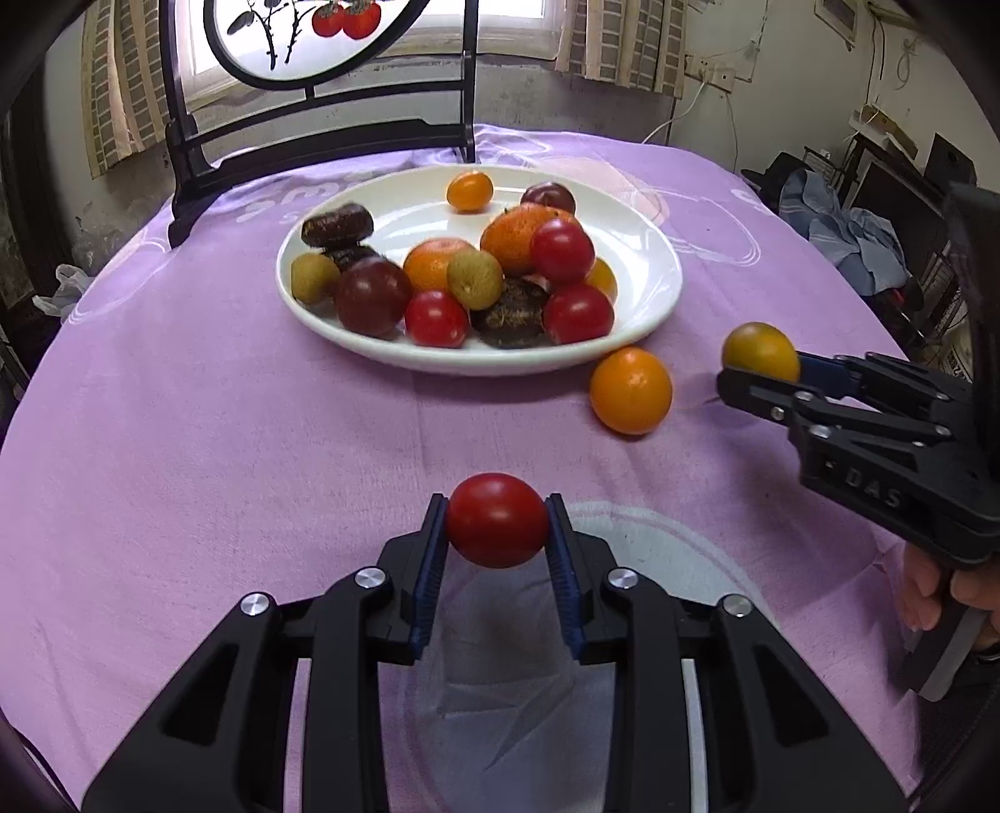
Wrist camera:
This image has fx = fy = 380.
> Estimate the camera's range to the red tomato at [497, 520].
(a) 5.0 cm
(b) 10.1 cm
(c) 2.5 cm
(b) 10.1 cm
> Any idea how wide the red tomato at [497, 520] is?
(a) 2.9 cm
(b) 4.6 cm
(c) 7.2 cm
(a) 2.9 cm
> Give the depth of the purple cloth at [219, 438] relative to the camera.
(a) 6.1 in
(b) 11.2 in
(a) 6.1 in
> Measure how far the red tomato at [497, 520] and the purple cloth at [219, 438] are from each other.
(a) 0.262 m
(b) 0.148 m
(b) 0.148 m
